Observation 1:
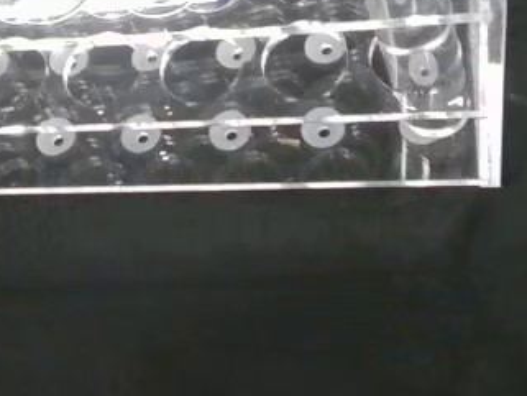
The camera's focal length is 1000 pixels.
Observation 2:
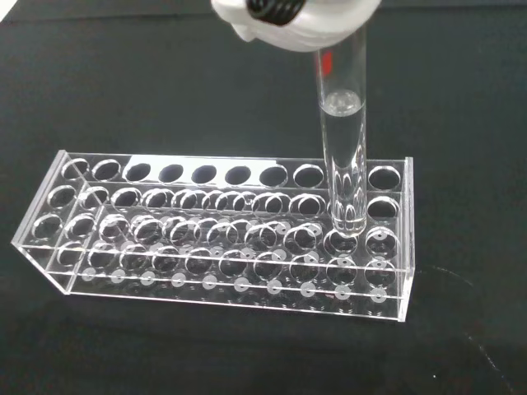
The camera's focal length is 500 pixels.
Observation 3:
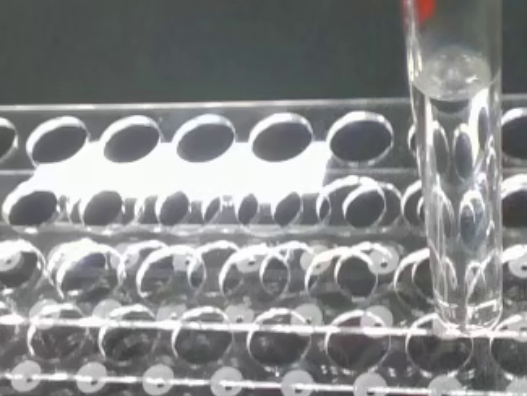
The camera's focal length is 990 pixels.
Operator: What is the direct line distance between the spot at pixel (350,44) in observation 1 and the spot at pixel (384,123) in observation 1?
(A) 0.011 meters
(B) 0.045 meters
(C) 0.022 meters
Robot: C
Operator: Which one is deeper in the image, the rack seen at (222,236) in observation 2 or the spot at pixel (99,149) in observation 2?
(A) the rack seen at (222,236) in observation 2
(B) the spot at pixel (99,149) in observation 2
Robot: B
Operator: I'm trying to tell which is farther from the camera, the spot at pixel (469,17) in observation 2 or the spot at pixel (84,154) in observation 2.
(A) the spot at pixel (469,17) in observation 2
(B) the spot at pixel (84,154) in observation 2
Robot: A
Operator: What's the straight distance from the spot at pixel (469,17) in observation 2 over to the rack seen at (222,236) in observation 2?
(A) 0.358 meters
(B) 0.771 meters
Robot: A
